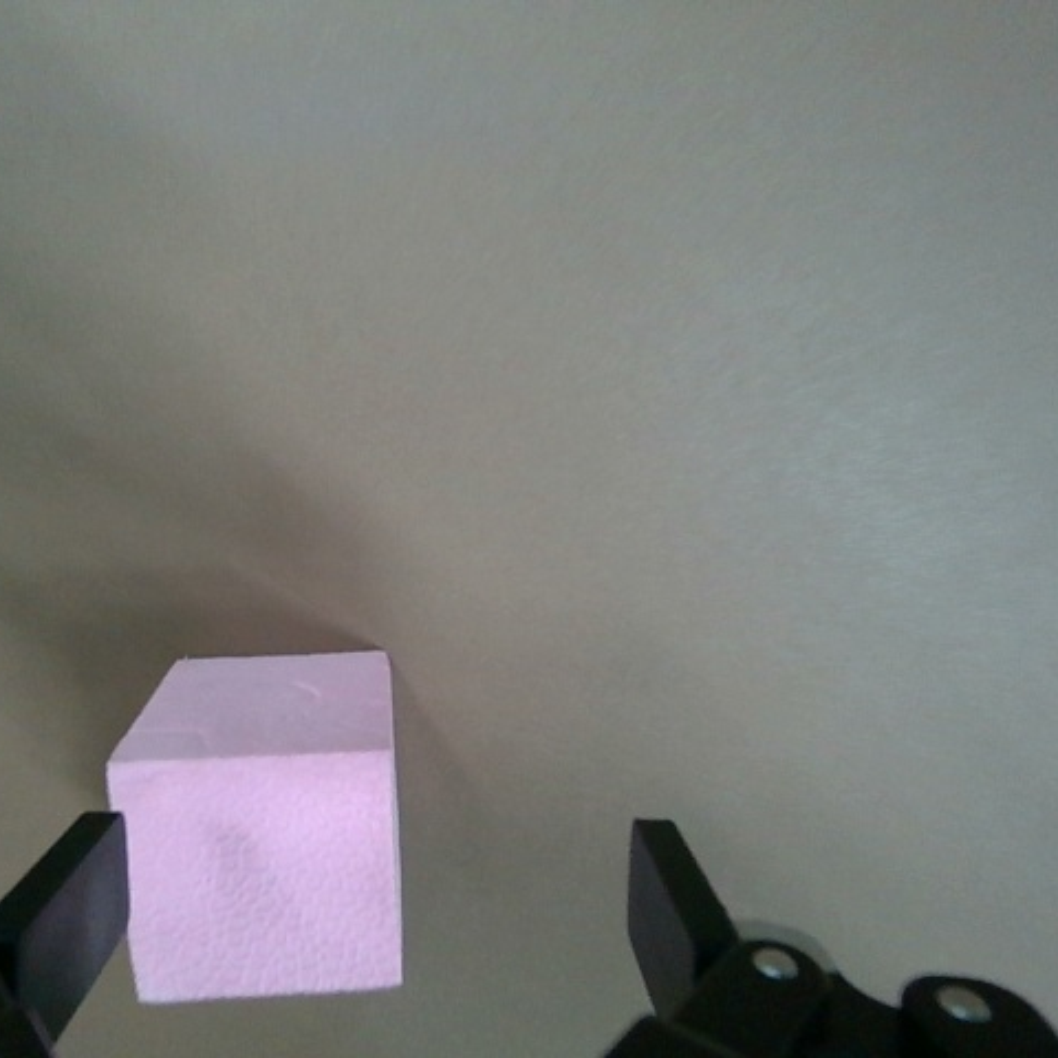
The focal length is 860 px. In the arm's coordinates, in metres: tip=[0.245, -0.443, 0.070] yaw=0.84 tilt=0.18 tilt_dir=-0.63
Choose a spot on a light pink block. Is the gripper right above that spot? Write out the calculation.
Light pink block: at (263, 849)
Spot straight below the gripper: (383, 821)
Offset right in the picture ≈ -0.025 m
Offset up in the picture ≈ -0.005 m
Picture right, in the arm's axes = (cos(yaw), sin(yaw)) = (cos(0.84), sin(0.84)) = (0.667, 0.745)
Picture up, in the arm's axes = (-sin(yaw), cos(yaw)) = (-0.745, 0.667)
Move = offset right × picture right + offset up × picture up = -0.025 × (0.667, 0.745) + (-0.005) × (-0.745, 0.667) = (-0.013, -0.022) m
Target = tip + move = (0.245, -0.443) + (-0.013, -0.022) = (0.232, -0.465) m
Length of the move = √((-0.013)² + (-0.022)²) = 0.026 m
Lined up (within 0.02 m)? 0.026 ≥ 0.02, so no
